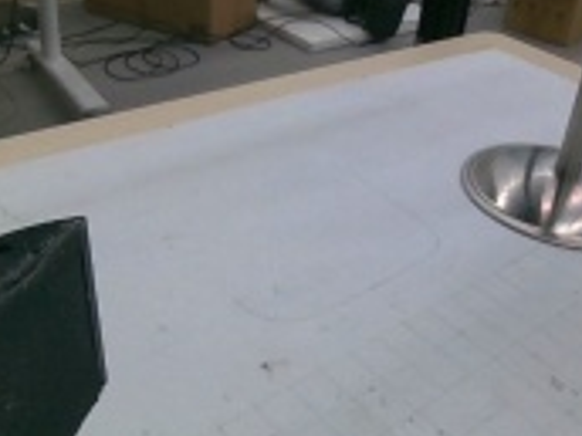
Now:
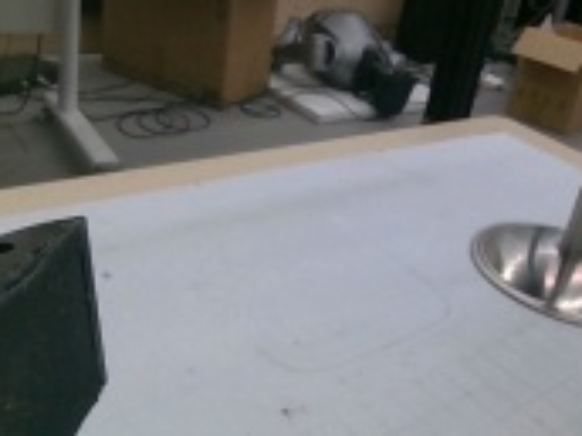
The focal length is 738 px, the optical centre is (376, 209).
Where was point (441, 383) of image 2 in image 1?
[432, 323]
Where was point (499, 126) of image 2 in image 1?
[490, 43]
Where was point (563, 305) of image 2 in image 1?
[561, 230]
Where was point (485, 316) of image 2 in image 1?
[478, 247]
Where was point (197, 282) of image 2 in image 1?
[169, 233]
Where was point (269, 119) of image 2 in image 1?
[259, 52]
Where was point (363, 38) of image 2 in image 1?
out of view
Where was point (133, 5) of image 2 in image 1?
out of view
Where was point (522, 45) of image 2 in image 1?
out of view
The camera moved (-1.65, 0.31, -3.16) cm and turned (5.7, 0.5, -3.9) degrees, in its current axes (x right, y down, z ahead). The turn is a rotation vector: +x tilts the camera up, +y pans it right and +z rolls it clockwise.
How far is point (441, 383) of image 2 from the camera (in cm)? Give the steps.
In image 1: (432, 323)
Lens distortion: small
Without the rotation = (432, 323) rotated by (-5.7, -0.5, 3.9) degrees = (416, 403)
Disparity in x = 416 - 441 = -25 px
Pixels from centre = 416 - 376 = 40 px
Depth = (focal length * move right - pixels from centre * move ahead) / disparity = (738 * (-1.65) - 40 * (-3.16)) / (-25) = (-1217.7 - (-126.4)) / (-25) = -1091.3 / (-25) = 43.7 cm
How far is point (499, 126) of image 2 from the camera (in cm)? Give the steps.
In image 1: (490, 43)
Lens distortion: small
Without the rotation = (490, 43) rotated by (-5.7, -0.5, 3.9) degrees = (490, 127)
Disparity in x = 490 - 499 = -9 px, too small to triangulate
Estimated depth: about 88.4 cm
